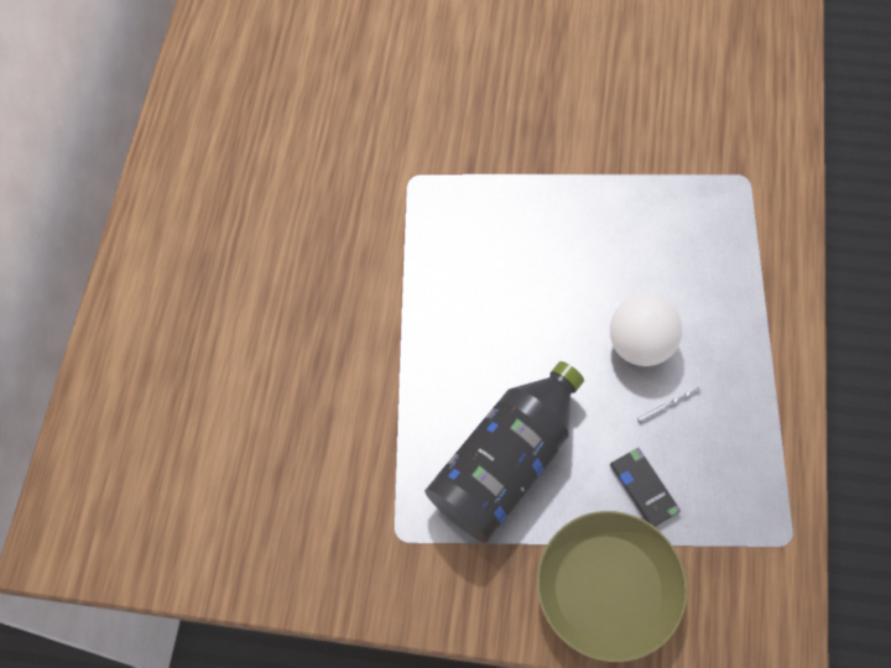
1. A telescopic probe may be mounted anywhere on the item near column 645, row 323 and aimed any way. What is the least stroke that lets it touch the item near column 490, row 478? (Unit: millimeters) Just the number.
45
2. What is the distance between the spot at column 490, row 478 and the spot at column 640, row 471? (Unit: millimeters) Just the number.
148
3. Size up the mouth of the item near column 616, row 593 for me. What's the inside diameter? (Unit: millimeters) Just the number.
121
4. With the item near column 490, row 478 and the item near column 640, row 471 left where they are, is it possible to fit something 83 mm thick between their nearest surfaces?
No
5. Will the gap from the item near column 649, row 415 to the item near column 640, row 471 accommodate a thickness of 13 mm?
Yes
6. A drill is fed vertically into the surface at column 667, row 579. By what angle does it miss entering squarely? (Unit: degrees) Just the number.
49
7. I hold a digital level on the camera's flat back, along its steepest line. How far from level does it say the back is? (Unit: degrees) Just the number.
24
